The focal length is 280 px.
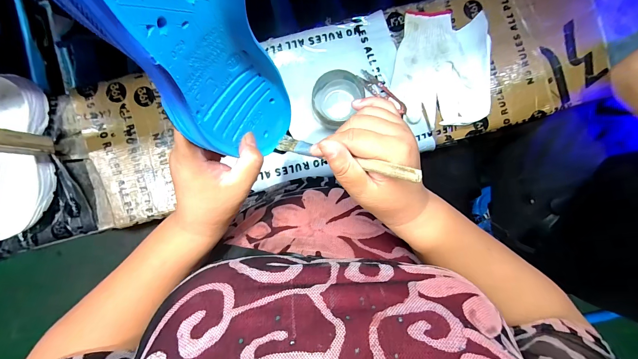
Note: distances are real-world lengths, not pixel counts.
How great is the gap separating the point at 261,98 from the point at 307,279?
6.41 inches

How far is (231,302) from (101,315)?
0.561ft

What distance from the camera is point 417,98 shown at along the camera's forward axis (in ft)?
1.558

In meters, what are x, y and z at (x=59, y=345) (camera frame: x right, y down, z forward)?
(-0.242, 0.155, 0.258)

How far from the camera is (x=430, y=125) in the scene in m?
0.481

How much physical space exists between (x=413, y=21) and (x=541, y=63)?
24.6cm

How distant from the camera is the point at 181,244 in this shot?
260 mm

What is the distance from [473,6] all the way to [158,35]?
0.548 meters

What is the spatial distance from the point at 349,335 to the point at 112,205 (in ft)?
1.560

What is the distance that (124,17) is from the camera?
12.4 centimetres

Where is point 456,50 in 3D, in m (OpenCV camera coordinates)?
(0.234, -0.220, 0.471)

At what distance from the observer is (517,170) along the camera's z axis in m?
0.609

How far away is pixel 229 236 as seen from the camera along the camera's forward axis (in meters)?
0.338

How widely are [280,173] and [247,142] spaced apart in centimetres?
22.2

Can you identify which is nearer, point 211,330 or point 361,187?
point 211,330

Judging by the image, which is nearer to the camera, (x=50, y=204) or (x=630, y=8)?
(x=50, y=204)

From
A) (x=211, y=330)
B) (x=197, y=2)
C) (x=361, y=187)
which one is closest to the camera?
(x=197, y=2)

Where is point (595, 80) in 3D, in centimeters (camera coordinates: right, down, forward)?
(50.4, -18.0, 50.5)

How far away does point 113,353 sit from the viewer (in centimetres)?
24.7

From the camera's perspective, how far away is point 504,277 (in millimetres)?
268

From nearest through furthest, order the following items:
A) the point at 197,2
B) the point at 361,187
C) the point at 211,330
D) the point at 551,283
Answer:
the point at 197,2 → the point at 211,330 → the point at 361,187 → the point at 551,283

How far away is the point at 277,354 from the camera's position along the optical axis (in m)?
0.160

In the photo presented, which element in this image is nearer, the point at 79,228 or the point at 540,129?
the point at 79,228
